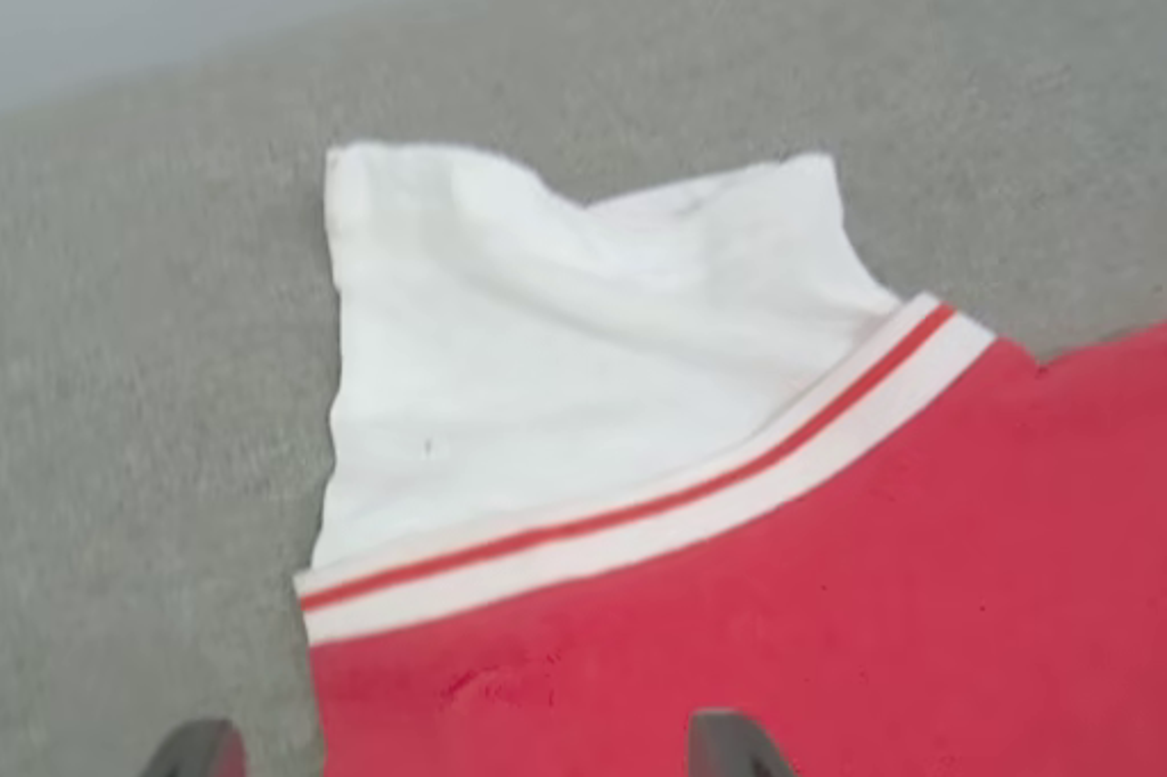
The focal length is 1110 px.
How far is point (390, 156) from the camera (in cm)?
26.4
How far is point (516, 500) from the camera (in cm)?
24.6
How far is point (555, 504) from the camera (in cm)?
24.6
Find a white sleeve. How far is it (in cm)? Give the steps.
Location: (573, 338)
Edge pixels: (343, 355), (829, 367)
Size in the image = √((829 - 343)² + (367 - 355)²) = 486 px
True size ≈ 11.2 cm
Depth = focal length × true size / size in the image = 1110 × 11.2 / 486 = 25.6 cm
